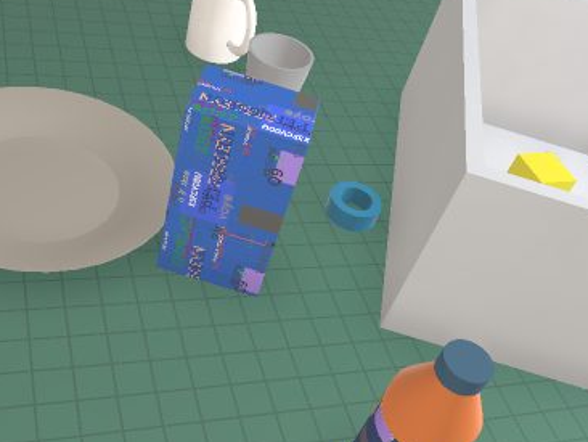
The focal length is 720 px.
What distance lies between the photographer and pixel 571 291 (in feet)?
1.810

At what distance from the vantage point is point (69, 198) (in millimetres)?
618

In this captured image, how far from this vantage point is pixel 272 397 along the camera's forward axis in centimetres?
52.8

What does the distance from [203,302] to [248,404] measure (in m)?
0.098

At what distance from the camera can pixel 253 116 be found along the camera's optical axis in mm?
500

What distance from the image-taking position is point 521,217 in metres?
0.515

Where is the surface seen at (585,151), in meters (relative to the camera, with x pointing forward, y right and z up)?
(0.895, 0.347, 0.081)

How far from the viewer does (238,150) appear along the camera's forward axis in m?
0.504

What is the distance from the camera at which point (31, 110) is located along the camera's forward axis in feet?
2.214

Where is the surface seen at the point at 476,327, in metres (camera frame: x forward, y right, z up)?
(0.591, 0.148, -0.086)

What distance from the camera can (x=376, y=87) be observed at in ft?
2.930

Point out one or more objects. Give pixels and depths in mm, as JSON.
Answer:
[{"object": "mug", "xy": [222, 5], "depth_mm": 796}, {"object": "box", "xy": [233, 177], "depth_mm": 520}, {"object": "plate", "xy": [31, 179], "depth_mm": 623}]
